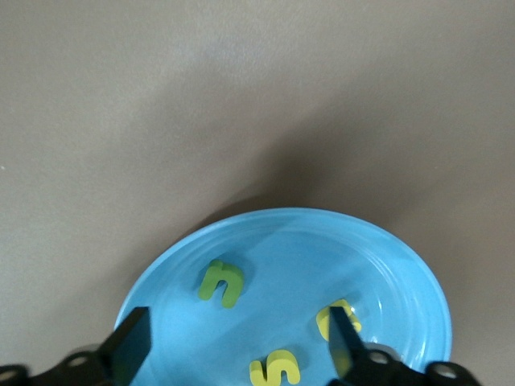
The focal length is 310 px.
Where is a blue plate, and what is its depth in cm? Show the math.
Pixel: (304, 259)
Edges: (127, 297), (443, 297)
Apparent span = 443 - 127 = 316 px
True span ≈ 17.2 cm
Distance from the camera = focal length * true span / apparent span = 310 * 17.2 / 316 = 16.9 cm
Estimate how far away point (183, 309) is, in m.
0.19
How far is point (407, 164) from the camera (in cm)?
17.6
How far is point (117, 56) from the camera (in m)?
0.15
